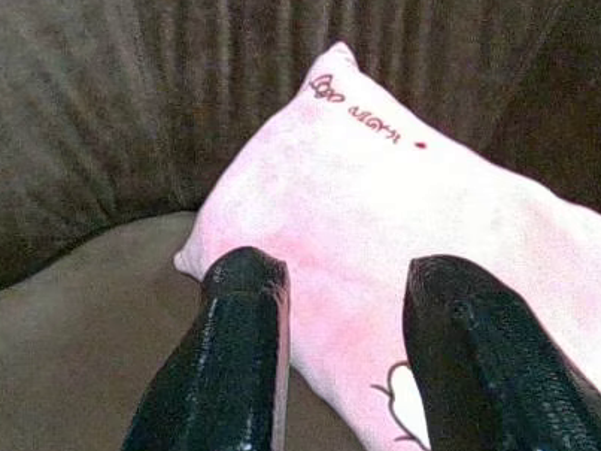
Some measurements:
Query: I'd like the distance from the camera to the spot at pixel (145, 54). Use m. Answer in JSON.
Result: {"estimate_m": 0.594}
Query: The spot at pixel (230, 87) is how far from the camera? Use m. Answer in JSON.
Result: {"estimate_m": 0.604}
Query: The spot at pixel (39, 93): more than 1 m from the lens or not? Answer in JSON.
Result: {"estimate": false}
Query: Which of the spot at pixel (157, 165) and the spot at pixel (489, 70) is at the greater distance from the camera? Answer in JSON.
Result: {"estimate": "spot at pixel (157, 165)"}
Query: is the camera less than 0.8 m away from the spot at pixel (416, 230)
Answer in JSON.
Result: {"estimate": true}
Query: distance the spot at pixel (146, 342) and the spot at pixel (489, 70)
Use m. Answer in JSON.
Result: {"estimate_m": 0.384}
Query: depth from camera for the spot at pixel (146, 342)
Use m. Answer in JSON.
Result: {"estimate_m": 0.528}
